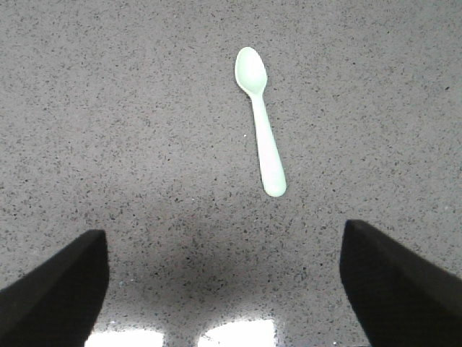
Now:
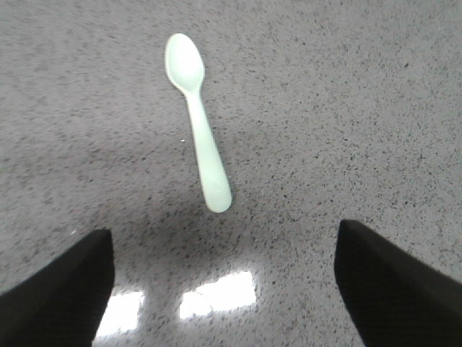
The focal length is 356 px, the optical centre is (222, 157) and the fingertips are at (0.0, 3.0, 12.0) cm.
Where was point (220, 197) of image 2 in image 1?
[277, 184]
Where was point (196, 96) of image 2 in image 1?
[260, 98]
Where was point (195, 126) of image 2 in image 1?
[258, 123]
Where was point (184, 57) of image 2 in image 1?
[251, 65]
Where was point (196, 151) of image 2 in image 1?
[257, 144]
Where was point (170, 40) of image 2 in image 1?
[239, 51]
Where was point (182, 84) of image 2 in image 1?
[248, 88]
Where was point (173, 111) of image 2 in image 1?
[239, 110]
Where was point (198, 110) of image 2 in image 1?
[261, 110]
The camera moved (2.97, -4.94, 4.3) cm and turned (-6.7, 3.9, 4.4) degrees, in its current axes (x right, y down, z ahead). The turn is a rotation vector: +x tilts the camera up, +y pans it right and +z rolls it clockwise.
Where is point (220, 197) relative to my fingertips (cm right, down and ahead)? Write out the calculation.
Same point in image 1: (277, 184)
Lens distortion: small
Without the rotation = (277, 184) rotated by (6.7, -3.9, -4.4) degrees = (253, 139)
Parallax in y = 139 - 197 = -58 px
Pixels from centre = 139 - 157 = -18 px
Depth = (focal length * move down - pixels from centre * move ahead) / parallax = (356 * (-4.94) - (-18) * 4.3) / (-58) = (-1758.64 - (-77.4)) / (-58) = -1681.24 / (-58) = 29.0 cm
Right of the camera = (x - centre x) * depth / focal length = (220 - 222) * 29.0 / 356 = -0.2 cm
Down from the camera = (y - centre y) * depth / focal length = (197 - 157) * 29.0 / 356 = 3.3 cm
Offset = (right, down, depth) - fingertips = (-0.2, 3.3, 29.0) - (0.0, 3.0, 12.0) = (-0.2, 0.3, 17.0) cm
Would the fingertips close on that exact spot? no
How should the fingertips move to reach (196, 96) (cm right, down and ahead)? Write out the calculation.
Same point in image 1: (260, 98)
Lens distortion: small
Without the rotation = (260, 98) rotated by (6.7, -3.9, -4.4) degrees = (230, 53)
Parallax in y = 53 - 96 = -43 px
Pixels from centre = 53 - 157 = -104 px
Depth = (focal length * move down - pixels from centre * move ahead) / parallax = (356 * (-4.94) - (-104) * 4.3) / (-43) = (-1758.64 - (-447.2)) / (-43) = -1311.44 / (-43) = 30.5 cm
Right of the camera = (x - centre x) * depth / focal length = (196 - 222) * 30.5 / 356 = -2.2 cm
Down from the camera = (y - centre y) * depth / focal length = (96 - 157) * 30.5 / 356 = -5.2 cm
Offset = (right, down, depth) - fingertips = (-2.2, -5.2, 30.5) - (0.0, 3.0, 12.0) = (-2.2, -8.2, 18.5) cm
Would the fingertips close on that exact spot? no
